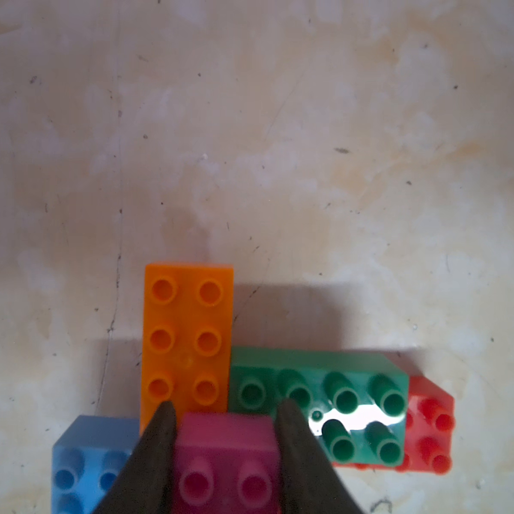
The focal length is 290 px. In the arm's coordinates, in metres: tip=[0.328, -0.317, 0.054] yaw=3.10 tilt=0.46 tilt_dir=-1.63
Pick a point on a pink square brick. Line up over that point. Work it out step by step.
Pink square brick: at (226, 450)
Where the gripper would land: (223, 417)
Offset right in the picture: about 0.001 m
Offset up in the picture: about 0.000 m
Picture right, in the arm's axes = (cos(yaw), sin(yaw)) = (cos(3.10), sin(3.10)) = (-0.999, 0.042)
Picture up, in the arm's axes = (-sin(yaw), cos(yaw)) = (-0.042, -0.999)
Move = offset right * picture right + offset up * picture up = 0.001 * (-0.999, 0.042) + 0.000 * (-0.042, -0.999) = (-0.001, 0.000) m
Target = tip + move = (0.328, -0.317) + (-0.001, 0.000) = (0.327, -0.317) m
Distance to move = sqrt((-0.001)^2 + 0.000^2) = 0.001 m
Lined up before the move (within 0.02 m)? 0.001 < 0.02, so yes
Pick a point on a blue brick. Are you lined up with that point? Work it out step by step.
Blue brick: at (92, 450)
Where the gripper would land: (223, 417)
Offset right in the picture: about -0.048 m
Offset up in the picture: about -0.018 m
Picture right, in the arm's axes = (cos(yaw), sin(yaw)) = (cos(3.10), sin(3.10)) = (-0.999, 0.042)
Picture up, in the arm's axes = (-sin(yaw), cos(yaw)) = (-0.042, -0.999)
Move = offset right * picture right + offset up * picture up = -0.048 * (-0.999, 0.042) + (-0.018) * (-0.042, -0.999) = (0.049, 0.016) m
Target = tip + move = (0.328, -0.317) + (0.049, 0.016) = (0.377, -0.301) m
Distance to move = sqrt(0.049^2 + 0.016^2) = 0.052 m
Lined up (within 0.02 m)? 0.052 >= 0.02, so no
